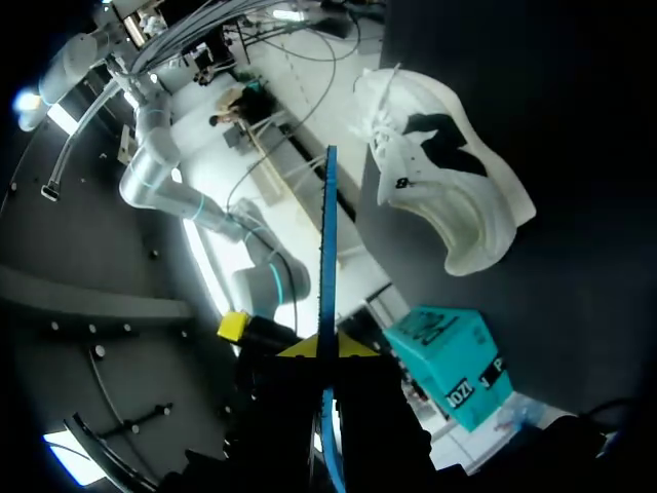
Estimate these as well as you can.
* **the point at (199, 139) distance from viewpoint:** 3.71 metres.
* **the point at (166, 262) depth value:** 2.96 metres.
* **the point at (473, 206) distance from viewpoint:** 0.16 metres.
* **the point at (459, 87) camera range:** 0.15 metres.
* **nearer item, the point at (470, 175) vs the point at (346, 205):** The point at (470, 175).
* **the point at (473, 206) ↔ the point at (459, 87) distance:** 0.14 metres.
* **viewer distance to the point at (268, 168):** 3.58 metres.
